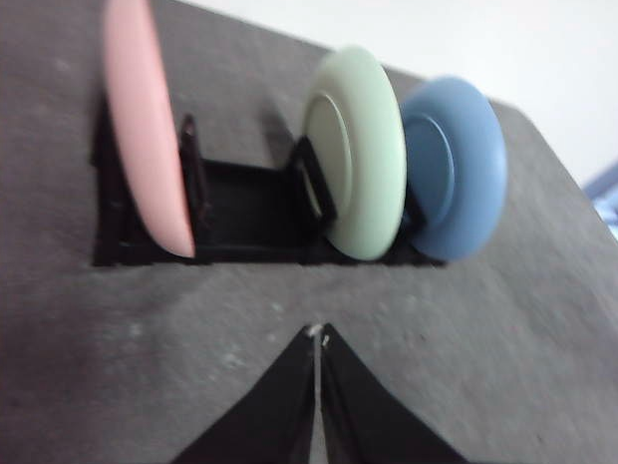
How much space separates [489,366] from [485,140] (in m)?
0.27

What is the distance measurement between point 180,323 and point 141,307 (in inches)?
1.30

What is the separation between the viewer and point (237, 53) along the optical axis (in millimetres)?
636

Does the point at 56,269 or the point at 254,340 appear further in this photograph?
the point at 254,340

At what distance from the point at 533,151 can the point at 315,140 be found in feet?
2.32

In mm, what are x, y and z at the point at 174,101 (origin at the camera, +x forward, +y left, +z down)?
(517, 152, -148)

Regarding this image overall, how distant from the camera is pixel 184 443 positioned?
0.32 metres

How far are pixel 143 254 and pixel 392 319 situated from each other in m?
0.26

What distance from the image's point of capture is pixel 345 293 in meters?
0.47

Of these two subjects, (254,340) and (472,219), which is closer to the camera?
(254,340)

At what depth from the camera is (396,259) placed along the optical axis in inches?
20.55

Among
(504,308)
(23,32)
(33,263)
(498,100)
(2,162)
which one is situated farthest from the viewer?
(498,100)

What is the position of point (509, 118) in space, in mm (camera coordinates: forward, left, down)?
(1005, -448, -254)

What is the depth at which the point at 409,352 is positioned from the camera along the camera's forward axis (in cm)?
46.4

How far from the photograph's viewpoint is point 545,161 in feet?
3.14

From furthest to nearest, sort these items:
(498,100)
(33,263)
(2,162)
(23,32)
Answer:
(498,100) → (23,32) → (2,162) → (33,263)

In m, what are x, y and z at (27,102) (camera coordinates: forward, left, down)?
(0.421, 0.258, -0.119)

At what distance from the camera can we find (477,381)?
0.49 meters

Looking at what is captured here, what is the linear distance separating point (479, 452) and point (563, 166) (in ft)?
2.53

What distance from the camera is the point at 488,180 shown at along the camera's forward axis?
39.3 cm

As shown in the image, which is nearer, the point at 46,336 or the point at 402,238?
the point at 46,336

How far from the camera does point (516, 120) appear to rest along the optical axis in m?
1.02

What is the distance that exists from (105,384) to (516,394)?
42.4 cm
